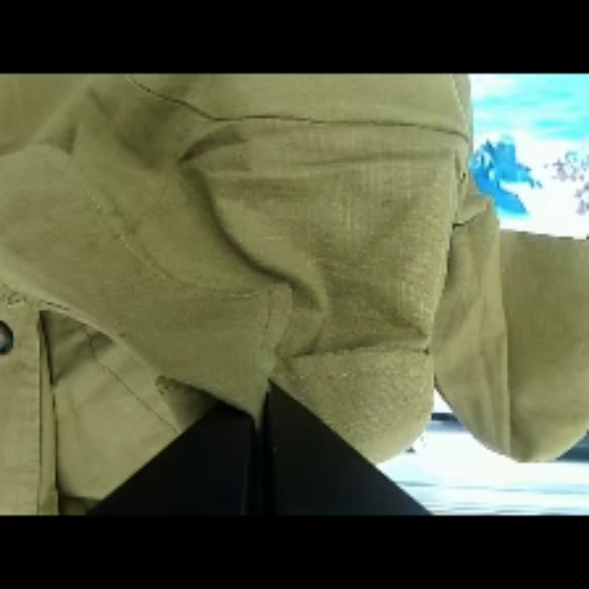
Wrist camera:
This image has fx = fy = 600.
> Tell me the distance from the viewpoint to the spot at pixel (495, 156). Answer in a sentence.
The spot at pixel (495, 156) is at a depth of 12.3 inches.
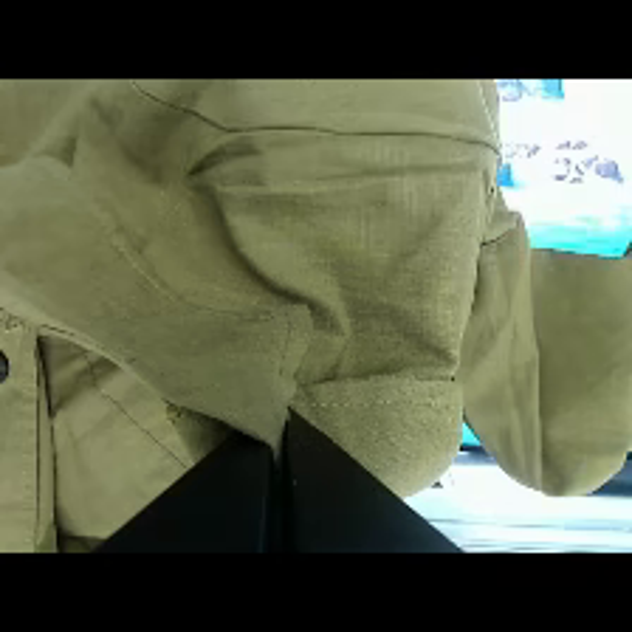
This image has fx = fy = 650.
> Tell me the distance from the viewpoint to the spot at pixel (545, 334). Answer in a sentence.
The spot at pixel (545, 334) is at a depth of 13.2 inches.
